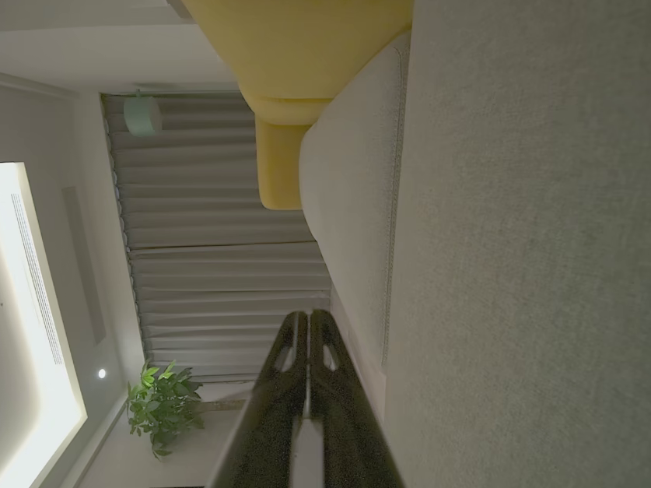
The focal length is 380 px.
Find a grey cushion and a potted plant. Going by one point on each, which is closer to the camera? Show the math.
Grey cushion: pixel (375, 92), depth ≈ 58.2 cm
Potted plant: pixel (164, 399), depth ≈ 338.8 cm
Depths: 58.2 < 338.8
Answer: grey cushion
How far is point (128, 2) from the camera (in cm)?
148.4
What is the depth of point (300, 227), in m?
3.751
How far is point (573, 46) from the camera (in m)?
0.145
